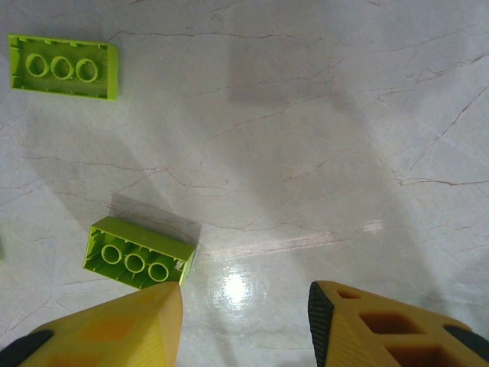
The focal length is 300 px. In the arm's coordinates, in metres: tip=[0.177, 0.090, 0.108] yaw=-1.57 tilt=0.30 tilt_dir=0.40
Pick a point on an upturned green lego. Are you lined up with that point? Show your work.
Upturned green lego: pixel (137, 256)
Spot straight below the gripper: (263, 211)
Offset right in the picture: about -0.076 m
Offset up in the picture: about -0.024 m
Picture right, in the arm's axes = (cos(yaw), sin(yaw)) = (cos(-1.57), sin(-1.57)) = (0.001, -1.000)
Picture up, in the arm's axes = (-sin(yaw), cos(yaw)) = (1.000, 0.001)
Move = offset right * picture right + offset up * picture up = -0.076 * (0.001, -1.000) + (-0.024) * (1.000, 0.001) = (-0.024, 0.076) m
New position = tip + move = (0.177, 0.090) + (-0.024, 0.076) = (0.153, 0.166) m
Distance to move = sqrt((-0.024)^2 + 0.076^2) = 0.080 m
Lined up (within 0.02 m)? 0.080 >= 0.02, so no
